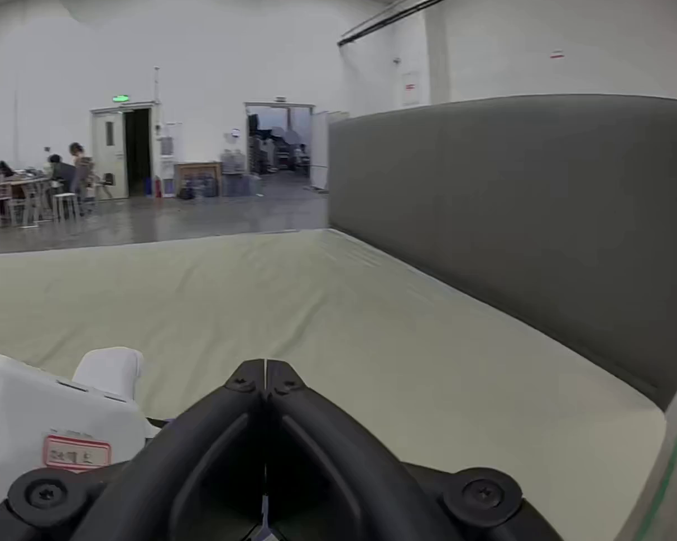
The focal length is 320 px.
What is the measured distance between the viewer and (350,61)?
23.634ft

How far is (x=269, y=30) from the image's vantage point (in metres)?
5.993

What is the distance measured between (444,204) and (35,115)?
320.37 inches

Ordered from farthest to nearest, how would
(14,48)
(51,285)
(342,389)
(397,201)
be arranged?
(14,48) → (397,201) → (51,285) → (342,389)

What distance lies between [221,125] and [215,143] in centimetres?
45.9

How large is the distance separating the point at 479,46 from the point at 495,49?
0.499 meters

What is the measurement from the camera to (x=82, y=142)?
16.103ft

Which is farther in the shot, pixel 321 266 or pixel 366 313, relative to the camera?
pixel 321 266

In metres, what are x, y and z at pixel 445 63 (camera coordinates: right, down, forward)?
(3.096, -5.204, 6.955)

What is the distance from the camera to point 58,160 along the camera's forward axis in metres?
3.534

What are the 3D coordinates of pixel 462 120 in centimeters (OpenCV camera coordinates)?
(34.2, -37.2, 73.8)

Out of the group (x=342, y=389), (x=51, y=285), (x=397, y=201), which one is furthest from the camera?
(x=397, y=201)

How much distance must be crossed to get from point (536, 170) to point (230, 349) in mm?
723

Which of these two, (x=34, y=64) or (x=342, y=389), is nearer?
(x=342, y=389)

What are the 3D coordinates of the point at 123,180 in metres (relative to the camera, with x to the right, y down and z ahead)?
(-4.690, -1.943, 5.653)

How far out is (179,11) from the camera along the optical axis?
15.952ft

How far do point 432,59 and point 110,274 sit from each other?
28.261 ft

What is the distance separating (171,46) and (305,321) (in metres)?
7.562

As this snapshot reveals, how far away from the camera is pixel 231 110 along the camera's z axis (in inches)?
248.55

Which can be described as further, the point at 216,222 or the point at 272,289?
the point at 216,222

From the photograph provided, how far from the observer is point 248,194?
635.3 cm

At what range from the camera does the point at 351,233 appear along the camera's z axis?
134.8 cm

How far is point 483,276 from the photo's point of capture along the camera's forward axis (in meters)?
0.774
